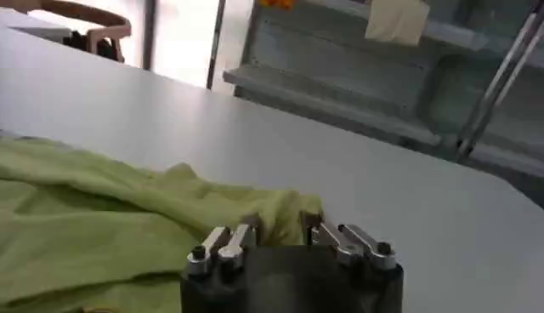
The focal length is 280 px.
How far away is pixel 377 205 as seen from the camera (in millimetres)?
353

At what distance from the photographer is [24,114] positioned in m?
0.33

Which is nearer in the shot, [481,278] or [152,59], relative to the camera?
[481,278]

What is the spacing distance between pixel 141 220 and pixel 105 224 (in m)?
0.03

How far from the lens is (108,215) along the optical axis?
220mm

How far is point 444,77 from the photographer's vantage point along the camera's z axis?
131.3cm

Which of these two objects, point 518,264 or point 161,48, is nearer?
point 518,264

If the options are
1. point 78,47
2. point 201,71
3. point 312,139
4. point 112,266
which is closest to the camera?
point 112,266

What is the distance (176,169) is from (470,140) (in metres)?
1.07

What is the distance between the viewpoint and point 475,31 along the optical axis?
1.24 meters

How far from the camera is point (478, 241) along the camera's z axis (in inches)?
13.23

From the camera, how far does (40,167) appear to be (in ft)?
0.82

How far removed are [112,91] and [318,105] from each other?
793 mm

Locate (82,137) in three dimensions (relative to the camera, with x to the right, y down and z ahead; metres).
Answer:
(-0.221, -0.028, 0.318)

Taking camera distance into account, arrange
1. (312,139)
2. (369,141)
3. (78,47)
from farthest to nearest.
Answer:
(78,47), (369,141), (312,139)

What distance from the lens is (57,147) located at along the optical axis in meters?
0.28

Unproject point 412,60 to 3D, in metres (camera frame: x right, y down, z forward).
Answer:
(0.659, -0.484, 1.340)

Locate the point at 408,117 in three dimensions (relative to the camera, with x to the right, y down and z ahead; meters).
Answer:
(0.597, -0.198, 1.257)

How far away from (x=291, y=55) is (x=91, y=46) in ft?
3.15

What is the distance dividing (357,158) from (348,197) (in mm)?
143

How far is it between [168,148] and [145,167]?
0.177ft

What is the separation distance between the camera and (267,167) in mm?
367

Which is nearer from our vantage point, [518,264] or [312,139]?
[518,264]
